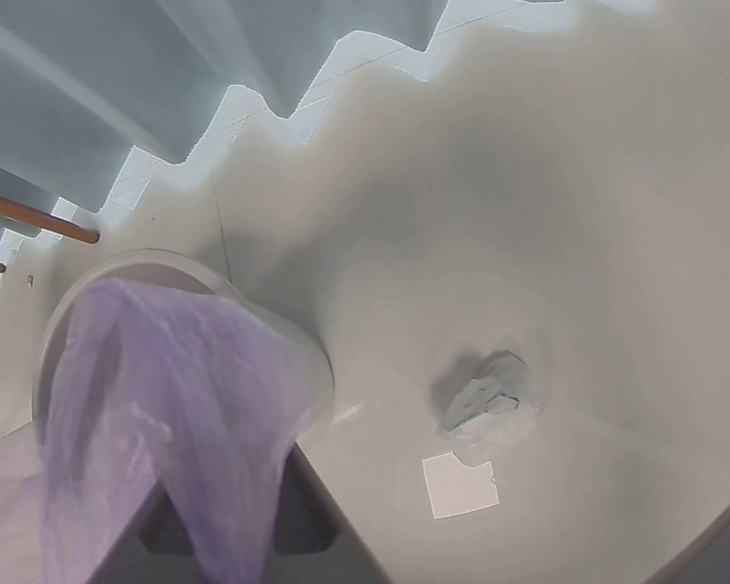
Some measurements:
How much is the distance from the spot at (487, 292) to the spot at (461, 65) (mm)? Reply in plain English. -> It comes to 317 millimeters.
How far does the camera sit from the spot at (454, 528) (mm)? Reply in plain English. -> Maybe 389 millimeters.
Which of the two, the spot at (32, 15) or the spot at (484, 321), is further from the camera? Reply in plain English. -> the spot at (484, 321)
At what distance from the camera does the spot at (461, 65) appear (mm)? Reply in plain English. -> Roughly 475 millimeters from the viewpoint.
Say the depth of the spot at (487, 292). Answer in mm. Reply in plain English. -> 427 millimeters, roughly.
Depth estimate for the spot at (493, 87), please. Answer in mm. Reply in plain English. -> Its depth is about 463 millimeters.
What distance is the spot at (54, 138) from the camera at (mm)? Reply in plain English. -> Around 360 millimeters.
